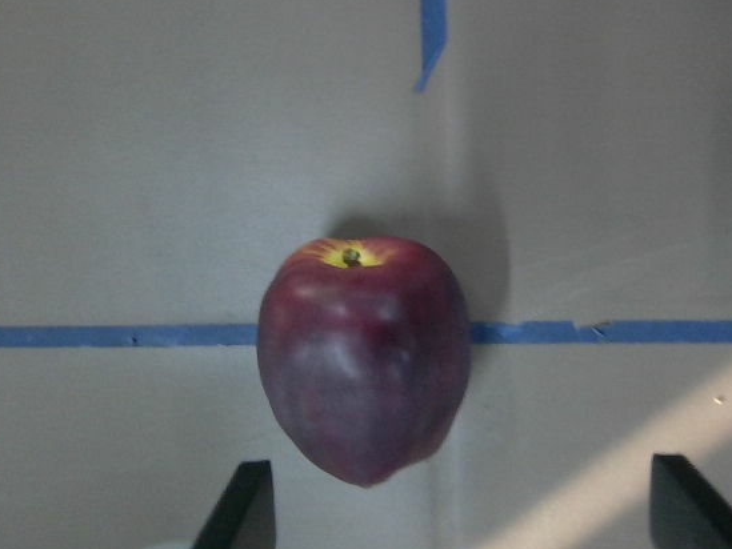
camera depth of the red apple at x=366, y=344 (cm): 20.1
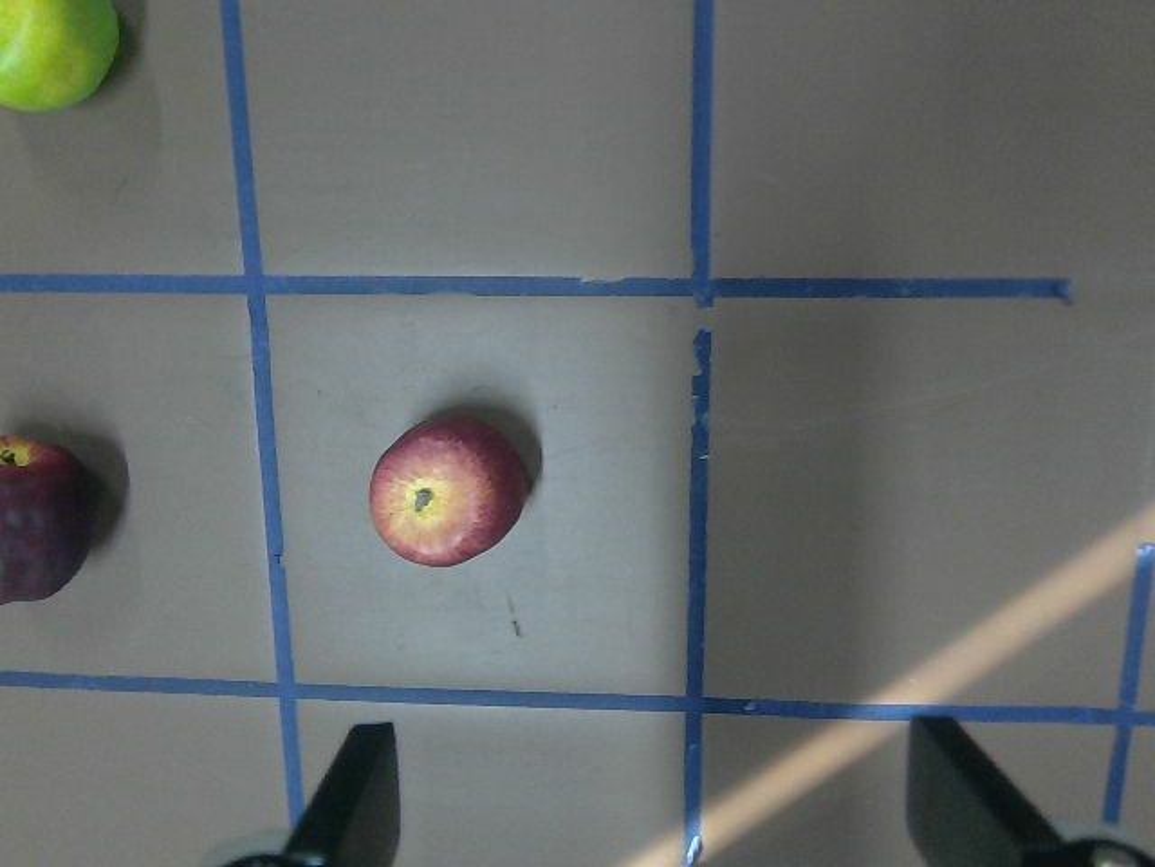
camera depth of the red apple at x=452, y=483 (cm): 40.7
